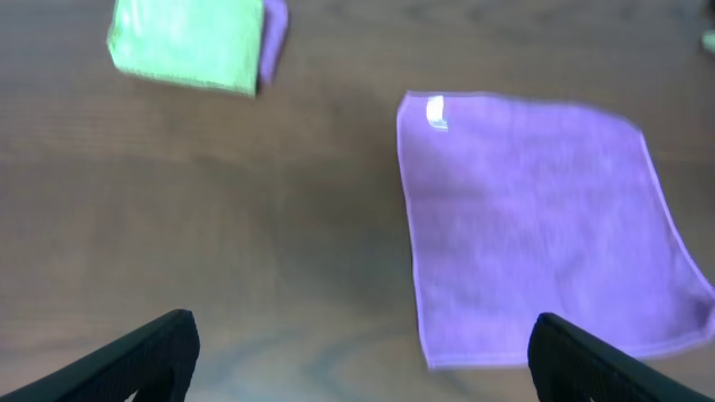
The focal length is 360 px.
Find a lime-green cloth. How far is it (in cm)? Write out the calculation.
Pixel: (184, 42)
Endpoints: (108, 32), (259, 47)
Size in the image = √((259 − 108)² + (47 − 32)²) = 152 px
Real size ≈ 16.7 cm
Depth = focal length × real size / size in the image = 360 × 16.7 / 152 = 39.6 cm
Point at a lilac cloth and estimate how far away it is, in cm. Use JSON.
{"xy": [544, 233], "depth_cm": 38.5}
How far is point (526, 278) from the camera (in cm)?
36.3
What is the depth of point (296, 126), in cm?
42.6
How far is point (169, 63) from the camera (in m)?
0.393
